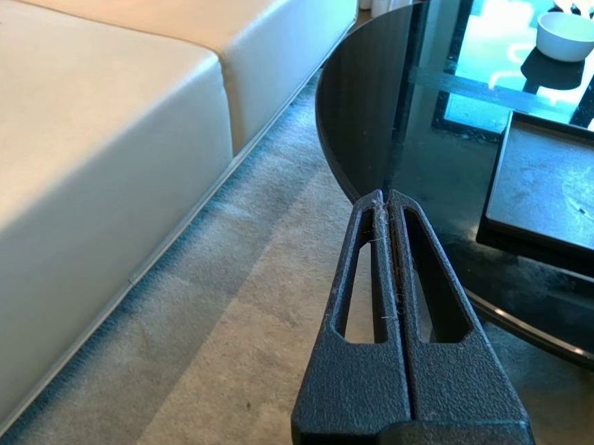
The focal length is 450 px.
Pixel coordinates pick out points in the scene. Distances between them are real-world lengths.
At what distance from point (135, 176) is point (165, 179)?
88 millimetres

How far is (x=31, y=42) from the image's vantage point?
85.3cm

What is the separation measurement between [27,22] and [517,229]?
3.112 ft

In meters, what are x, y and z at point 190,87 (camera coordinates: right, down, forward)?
(-0.186, -0.237, 0.819)

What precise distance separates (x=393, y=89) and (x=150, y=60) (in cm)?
42.9

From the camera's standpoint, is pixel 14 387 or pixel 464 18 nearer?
pixel 14 387

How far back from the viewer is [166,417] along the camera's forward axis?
31.49 inches

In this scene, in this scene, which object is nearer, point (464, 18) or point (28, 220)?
point (28, 220)

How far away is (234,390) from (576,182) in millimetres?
659

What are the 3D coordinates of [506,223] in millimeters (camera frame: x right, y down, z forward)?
(232, 1, 475)

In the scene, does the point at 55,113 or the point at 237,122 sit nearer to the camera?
the point at 55,113

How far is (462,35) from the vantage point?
2.759 feet

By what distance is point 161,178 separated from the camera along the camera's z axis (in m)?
0.810

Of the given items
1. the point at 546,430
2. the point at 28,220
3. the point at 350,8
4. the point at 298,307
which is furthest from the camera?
the point at 350,8

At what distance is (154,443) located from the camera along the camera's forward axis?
2.530ft

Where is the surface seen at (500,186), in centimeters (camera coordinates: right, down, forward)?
(25.1, -4.4, 53.2)

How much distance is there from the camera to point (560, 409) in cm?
77.3

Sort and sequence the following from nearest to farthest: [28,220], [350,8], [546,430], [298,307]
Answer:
[28,220] < [546,430] < [298,307] < [350,8]

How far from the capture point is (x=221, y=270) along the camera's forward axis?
102.2 centimetres

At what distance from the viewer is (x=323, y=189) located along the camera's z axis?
1.193m

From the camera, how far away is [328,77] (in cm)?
72.9

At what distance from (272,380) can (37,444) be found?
39.0cm

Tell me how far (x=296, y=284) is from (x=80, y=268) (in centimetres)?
43.8
